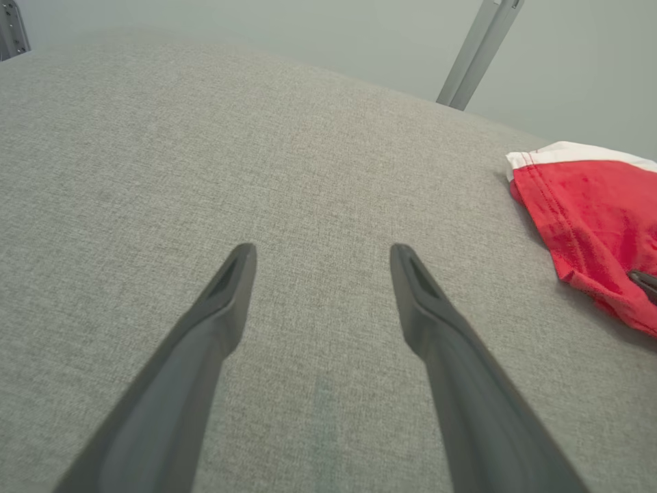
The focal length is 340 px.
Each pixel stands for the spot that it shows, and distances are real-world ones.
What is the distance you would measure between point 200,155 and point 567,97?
800 mm

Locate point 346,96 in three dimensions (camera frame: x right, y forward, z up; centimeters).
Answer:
(2.0, 34.3, 15.8)

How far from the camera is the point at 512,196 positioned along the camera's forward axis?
0.276 metres

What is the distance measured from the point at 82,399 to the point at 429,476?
14.6cm

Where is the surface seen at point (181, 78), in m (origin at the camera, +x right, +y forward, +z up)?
(-0.134, 0.289, 0.154)

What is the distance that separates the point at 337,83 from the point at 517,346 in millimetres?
306

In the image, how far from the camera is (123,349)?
0.460 ft

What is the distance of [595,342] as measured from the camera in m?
0.199

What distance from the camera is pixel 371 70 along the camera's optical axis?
69.8cm

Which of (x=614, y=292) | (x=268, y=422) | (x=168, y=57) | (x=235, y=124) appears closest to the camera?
(x=268, y=422)

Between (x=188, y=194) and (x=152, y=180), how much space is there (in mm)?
25

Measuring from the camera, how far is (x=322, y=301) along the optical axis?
0.572ft

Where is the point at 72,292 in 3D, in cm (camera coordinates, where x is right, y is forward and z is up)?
(-11.9, 14.7, -2.2)

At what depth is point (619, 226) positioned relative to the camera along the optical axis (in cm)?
22.5

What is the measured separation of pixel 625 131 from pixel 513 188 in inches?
27.83

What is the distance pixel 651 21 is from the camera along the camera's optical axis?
0.582 m

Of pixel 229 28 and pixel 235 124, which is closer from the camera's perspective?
pixel 235 124

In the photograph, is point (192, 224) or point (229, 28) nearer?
point (192, 224)

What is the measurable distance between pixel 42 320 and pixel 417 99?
1.320 ft

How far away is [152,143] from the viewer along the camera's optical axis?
0.721 ft

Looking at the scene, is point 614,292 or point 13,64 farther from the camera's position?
point 13,64

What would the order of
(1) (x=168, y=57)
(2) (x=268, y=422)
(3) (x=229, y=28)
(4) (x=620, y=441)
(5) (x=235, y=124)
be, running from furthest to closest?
(3) (x=229, y=28)
(1) (x=168, y=57)
(5) (x=235, y=124)
(4) (x=620, y=441)
(2) (x=268, y=422)

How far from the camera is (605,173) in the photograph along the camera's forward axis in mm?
251
